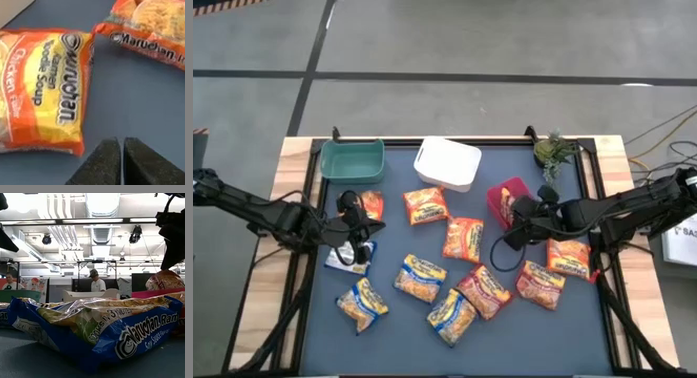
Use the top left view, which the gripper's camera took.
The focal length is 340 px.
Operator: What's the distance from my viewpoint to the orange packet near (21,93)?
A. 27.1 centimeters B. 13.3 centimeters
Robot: A. 27.1 centimeters
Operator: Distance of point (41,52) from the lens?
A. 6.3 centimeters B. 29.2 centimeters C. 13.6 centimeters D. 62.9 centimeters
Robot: B. 29.2 centimeters
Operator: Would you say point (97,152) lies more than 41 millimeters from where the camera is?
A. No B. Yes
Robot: B. Yes
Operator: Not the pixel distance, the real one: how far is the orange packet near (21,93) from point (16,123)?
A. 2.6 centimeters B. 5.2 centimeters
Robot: A. 2.6 centimeters
